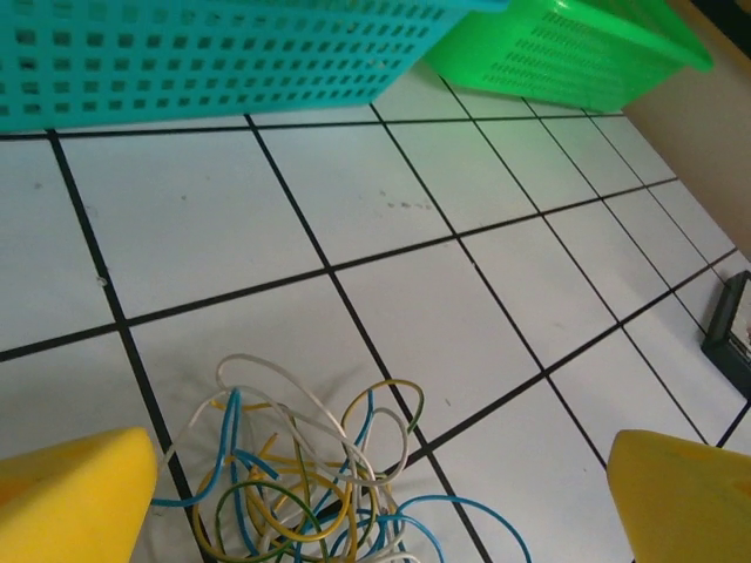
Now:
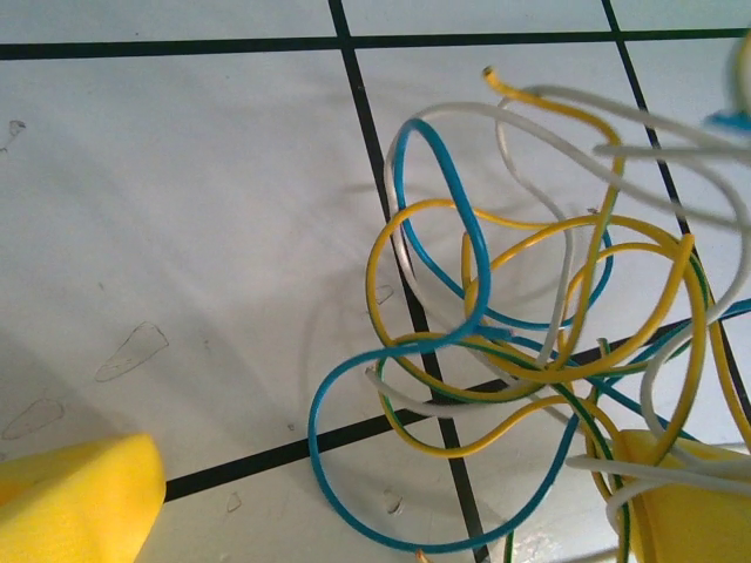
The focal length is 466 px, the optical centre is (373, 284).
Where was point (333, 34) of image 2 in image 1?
[111, 321]
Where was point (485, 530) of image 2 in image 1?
out of view
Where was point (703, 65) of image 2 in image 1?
[393, 274]
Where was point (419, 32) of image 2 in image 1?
[179, 303]
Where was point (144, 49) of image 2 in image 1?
out of view
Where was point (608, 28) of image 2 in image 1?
[322, 266]
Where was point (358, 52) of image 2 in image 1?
[132, 329]
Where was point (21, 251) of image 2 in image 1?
out of view
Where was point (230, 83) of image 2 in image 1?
[29, 378]
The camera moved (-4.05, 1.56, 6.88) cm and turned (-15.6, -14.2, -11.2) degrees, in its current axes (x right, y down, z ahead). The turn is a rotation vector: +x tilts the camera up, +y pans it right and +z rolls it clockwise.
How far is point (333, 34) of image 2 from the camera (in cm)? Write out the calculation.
Match in image 1: (111, 321)
Lens distortion: small
Corrected for the turn = (111, 321) rotated by (15.6, 14.2, 11.2) degrees = (252, 158)
Disparity in y = 158 − 34 = 124 px
Pixels from centre = 158 − 284 = -126 px
Depth = (focal length × move down − pixels from centre × move ahead) / disparity = (466 × 1.56 − (-126) × 6.88) / 124 = (726.96 − (-866.88)) / 124 = 1593.84 / 124 = 12.9 cm
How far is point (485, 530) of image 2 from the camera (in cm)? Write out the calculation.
Match in image 1: out of view, so can't triangulate
Estimated depth ≈ 11.2 cm
